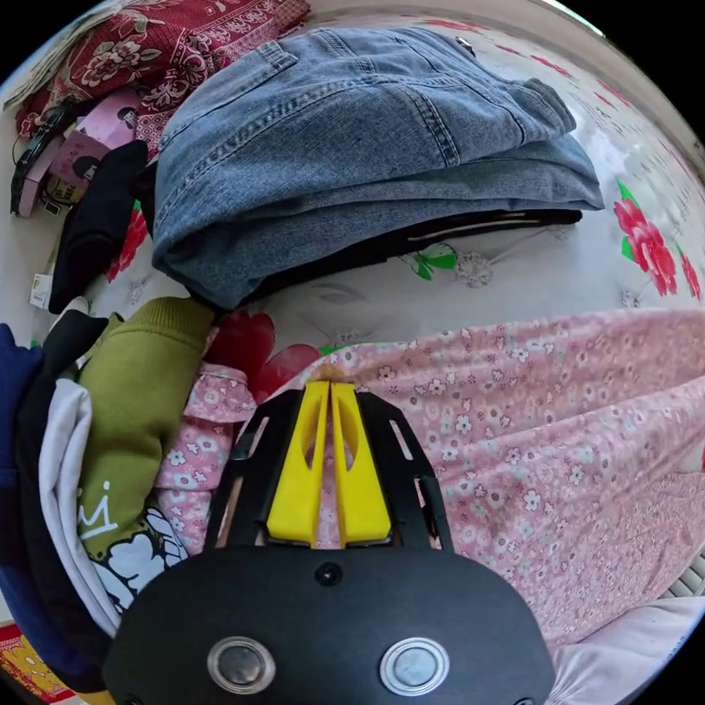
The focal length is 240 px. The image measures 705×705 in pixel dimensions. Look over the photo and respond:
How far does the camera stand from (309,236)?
11.5cm

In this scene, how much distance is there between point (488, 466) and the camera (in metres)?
0.126

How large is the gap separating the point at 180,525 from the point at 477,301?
0.233 m

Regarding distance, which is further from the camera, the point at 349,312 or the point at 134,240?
the point at 134,240

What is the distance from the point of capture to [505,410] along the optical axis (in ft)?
0.432

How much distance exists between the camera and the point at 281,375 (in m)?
0.160

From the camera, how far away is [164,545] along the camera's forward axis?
7.6cm

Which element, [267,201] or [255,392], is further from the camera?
[255,392]

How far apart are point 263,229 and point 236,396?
0.318 feet

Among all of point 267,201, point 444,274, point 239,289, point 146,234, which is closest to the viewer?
point 267,201

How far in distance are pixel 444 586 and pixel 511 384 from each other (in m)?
0.127

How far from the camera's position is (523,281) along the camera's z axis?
0.485 ft

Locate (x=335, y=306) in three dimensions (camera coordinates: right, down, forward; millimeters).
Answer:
(-11, -31, 163)

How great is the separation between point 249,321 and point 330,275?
6.8cm

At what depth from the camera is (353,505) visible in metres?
0.062

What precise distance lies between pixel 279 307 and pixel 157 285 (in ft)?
0.501

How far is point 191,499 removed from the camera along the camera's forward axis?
0.346 ft

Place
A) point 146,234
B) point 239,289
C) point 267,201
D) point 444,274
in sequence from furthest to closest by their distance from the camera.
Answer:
point 146,234, point 444,274, point 239,289, point 267,201

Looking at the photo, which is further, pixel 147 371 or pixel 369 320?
pixel 369 320

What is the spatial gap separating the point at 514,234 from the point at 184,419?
262 mm

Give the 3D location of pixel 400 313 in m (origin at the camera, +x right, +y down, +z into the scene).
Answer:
(0.031, -0.026, 0.156)

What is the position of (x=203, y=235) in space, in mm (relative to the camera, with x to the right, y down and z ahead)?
(-72, -61, 101)

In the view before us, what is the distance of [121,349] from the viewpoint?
89 mm
